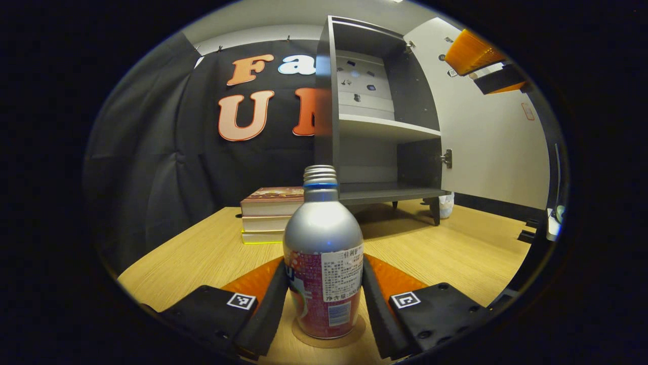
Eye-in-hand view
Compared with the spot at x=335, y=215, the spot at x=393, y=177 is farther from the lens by 56.8 cm.
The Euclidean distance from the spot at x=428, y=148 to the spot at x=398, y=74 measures 45.8 cm.
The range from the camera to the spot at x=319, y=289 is 9.4 cm.
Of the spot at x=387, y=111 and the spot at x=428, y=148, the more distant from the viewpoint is the spot at x=387, y=111.
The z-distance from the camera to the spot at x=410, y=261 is 27.9 cm.
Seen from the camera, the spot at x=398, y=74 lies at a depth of 54.8 cm.
